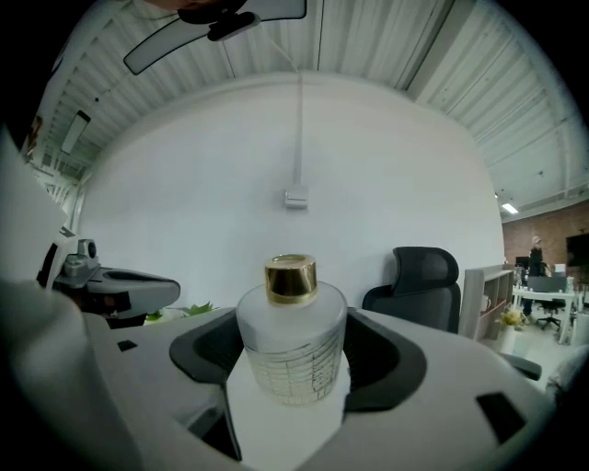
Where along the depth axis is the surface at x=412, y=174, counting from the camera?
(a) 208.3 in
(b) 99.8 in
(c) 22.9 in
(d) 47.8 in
c
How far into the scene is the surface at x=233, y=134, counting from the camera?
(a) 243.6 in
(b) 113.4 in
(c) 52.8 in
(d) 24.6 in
d
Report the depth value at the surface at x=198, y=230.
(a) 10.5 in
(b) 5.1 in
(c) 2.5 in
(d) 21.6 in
d
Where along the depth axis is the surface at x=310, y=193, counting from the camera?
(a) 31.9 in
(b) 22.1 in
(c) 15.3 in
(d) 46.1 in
b
